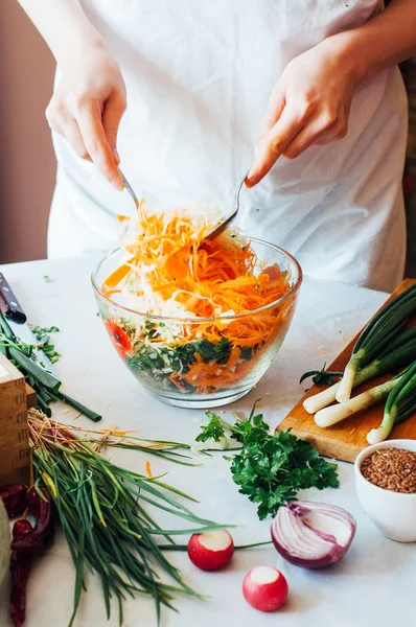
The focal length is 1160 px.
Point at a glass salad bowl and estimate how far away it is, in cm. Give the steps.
Position in the image: (201, 342)
Endpoints: (117, 352), (291, 321)
Span in pixels = √((291 − 117)² + (352 − 321)²) = 177 px
Physical span ≈ 18.8 cm
Distance = focal length × physical span ÷ span in pixels = 1160 × 18.8 ÷ 177 = 123.2 cm
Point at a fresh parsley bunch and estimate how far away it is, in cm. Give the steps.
Position in the image: (271, 462)
Endpoints: (203, 426), (337, 487)
Span in pixels = √((337 − 203)² + (487 − 426)²) = 147 px
Physical span ≈ 14.4 cm
Distance = focal length × physical span ÷ span in pixels = 1160 × 14.4 ÷ 147 = 113.6 cm
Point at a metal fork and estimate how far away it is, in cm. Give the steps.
Position in the image: (231, 216)
Endpoints: (214, 238), (249, 170)
Span in pixels = √((249 − 214)² + (238 − 170)²) = 76 px
Physical span ≈ 8.7 cm
Distance = focal length × physical span ÷ span in pixels = 1160 × 8.7 ÷ 76 = 132.8 cm
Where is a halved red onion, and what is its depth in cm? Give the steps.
Position in the image: (313, 533)
Endpoints: (271, 530), (353, 535)
Span in pixels = √((353 − 271)² + (535 − 530)²) = 82 px
Physical span ≈ 7.5 cm
Distance = focal length × physical span ÷ span in pixels = 1160 × 7.5 ÷ 82 = 106.1 cm
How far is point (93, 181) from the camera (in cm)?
166.9
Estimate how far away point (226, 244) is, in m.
1.326
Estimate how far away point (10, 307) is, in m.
1.396
